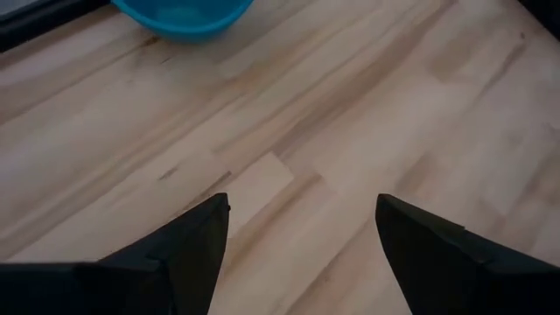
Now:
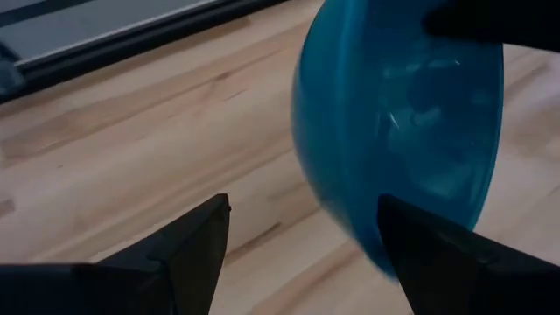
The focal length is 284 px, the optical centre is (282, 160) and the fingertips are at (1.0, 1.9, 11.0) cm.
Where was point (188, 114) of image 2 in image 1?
[122, 82]
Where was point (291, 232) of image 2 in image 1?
[242, 177]
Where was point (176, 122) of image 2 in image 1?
[110, 92]
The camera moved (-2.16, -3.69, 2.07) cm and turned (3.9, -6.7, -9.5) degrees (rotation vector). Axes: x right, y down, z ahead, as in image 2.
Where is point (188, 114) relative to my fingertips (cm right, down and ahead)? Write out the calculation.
In image 1: (122, 82)
Lens distortion: small
With the camera's turn undone = (122, 82) rotated by (-3.9, 6.7, 9.5) degrees = (178, 85)
Shift in y = 85 - 114 = -29 px
Pixels from centre = 85 - 160 = -75 px
Depth = (focal length * move down - pixels from centre * move ahead) / shift = (284 * (-3.69) - (-75) * 2.07) / (-29) = (-1047.96 - (-155.25)) / (-29) = -892.71 / (-29) = 30.8 cm
Right of the camera = (x - centre x) * depth / focal length = (188 - 282) * 30.8 / 284 = -10.2 cm
Down from the camera = (y - centre y) * depth / focal length = (114 - 160) * 30.8 / 284 = -5.0 cm
Offset = (right, down, depth) - fingertips = (-10.2, -5.0, 30.8) - (1.0, 1.9, 11.0) = (-11.2, -6.9, 19.8) cm
Between the fingers? no
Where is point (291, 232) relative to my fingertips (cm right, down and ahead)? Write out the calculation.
In image 1: (242, 177)
Lens distortion: small
With the camera's turn undone = (242, 177) rotated by (-3.9, 6.7, 9.5) degrees = (271, 192)
Shift in y = 192 - 232 = -40 px
Pixels from centre = 192 - 160 = 32 px
Depth = (focal length * move down - pixels from centre * move ahead) / shift = (284 * (-3.69) - 32 * 2.07) / (-40) = (-1047.96 - 66.24) / (-40) = -1114.2 / (-40) = 27.9 cm
Right of the camera = (x - centre x) * depth / focal length = (291 - 282) * 27.9 / 284 = 0.9 cm
Down from the camera = (y - centre y) * depth / focal length = (232 - 160) * 27.9 / 284 = 7.1 cm
Offset = (right, down, depth) - fingertips = (0.9, 7.1, 27.9) - (1.0, 1.9, 11.0) = (-0.1, 5.2, 16.9) cm
Between the fingers? no
